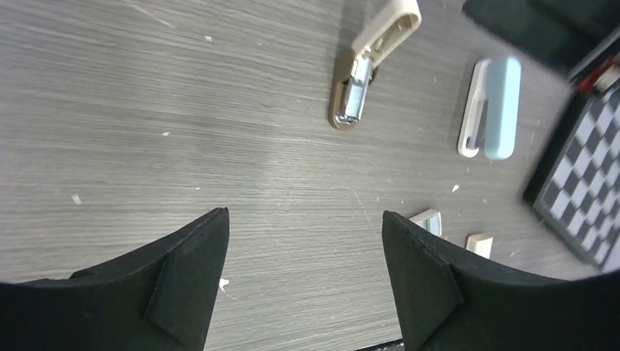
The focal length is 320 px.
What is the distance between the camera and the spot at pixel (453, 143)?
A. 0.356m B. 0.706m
A. 0.356m
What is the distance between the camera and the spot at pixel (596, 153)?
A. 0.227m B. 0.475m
B. 0.475m
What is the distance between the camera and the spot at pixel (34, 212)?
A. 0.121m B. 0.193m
B. 0.193m
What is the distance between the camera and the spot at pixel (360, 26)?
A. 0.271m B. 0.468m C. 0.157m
A. 0.271m
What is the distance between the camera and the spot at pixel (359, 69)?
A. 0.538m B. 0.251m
B. 0.251m
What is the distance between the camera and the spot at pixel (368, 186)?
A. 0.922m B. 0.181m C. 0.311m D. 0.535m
C. 0.311m
